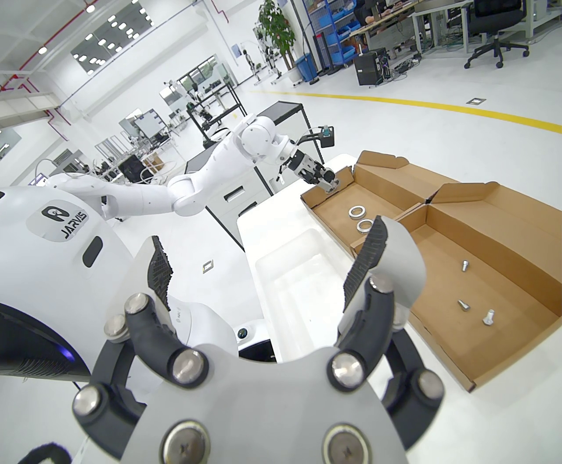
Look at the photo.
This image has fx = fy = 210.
### Could you estimate how far the point at (54, 416) is from the camera (m)? Leave out the unit.
1.6

### Does the point at (57, 70) fall at a range of less than 10m from the camera?
Yes

### Measure the straight-line distance from the point at (129, 30) to the point at (329, 100). [m] Leave out the unit.
5.1

### Not the pixel distance, the real one: how far is the point at (468, 214) from the point at (57, 70) (m)? Leave out the unit.
8.1

### Tell me the depth offset from the point at (468, 214) to the point at (329, 100). [m] Leave out the unit.
3.3

